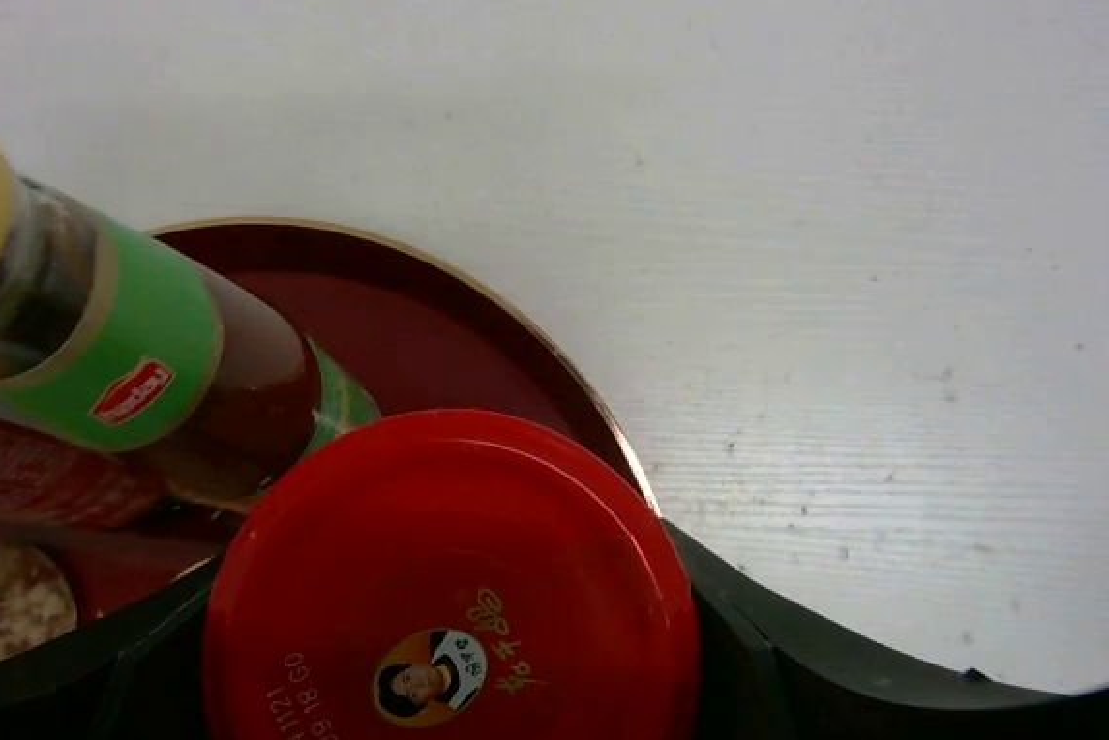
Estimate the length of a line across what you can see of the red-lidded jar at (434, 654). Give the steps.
Physical size ≈ 6.1 cm
Opposite edges: (206, 654), (695, 654)
Size in the image = 695 − 206 = 489 px
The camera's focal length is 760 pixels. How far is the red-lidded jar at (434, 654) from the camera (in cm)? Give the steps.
Distance = focal length × physical size / size in the image = 760 × 6.1 / 489 = 9.5 cm
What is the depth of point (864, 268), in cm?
27.0
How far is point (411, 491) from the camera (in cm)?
9.6
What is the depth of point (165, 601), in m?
0.10
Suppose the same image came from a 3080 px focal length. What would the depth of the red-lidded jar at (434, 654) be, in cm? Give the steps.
Distance = focal length × physical size / size in the image = 3080 × 6.1 / 489 = 38.4 cm
